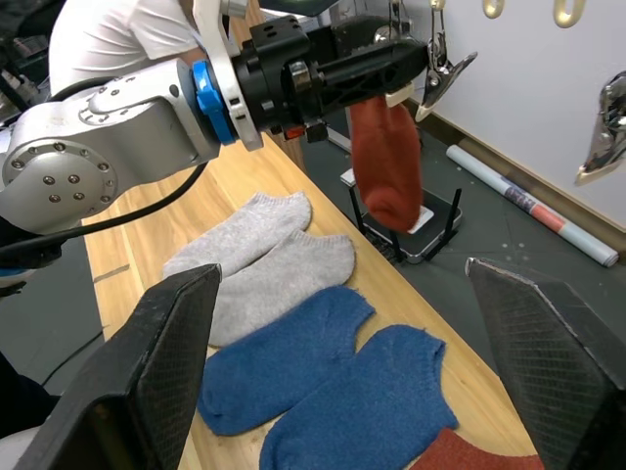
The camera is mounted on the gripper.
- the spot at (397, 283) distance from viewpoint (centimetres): 38.1
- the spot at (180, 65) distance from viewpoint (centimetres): 21.4
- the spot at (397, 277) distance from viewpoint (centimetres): 38.5
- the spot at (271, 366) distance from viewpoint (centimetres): 34.6
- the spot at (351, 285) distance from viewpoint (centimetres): 38.6
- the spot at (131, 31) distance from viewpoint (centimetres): 81.2
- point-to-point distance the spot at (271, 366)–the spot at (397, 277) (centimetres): 15.0
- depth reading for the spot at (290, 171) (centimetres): 52.2
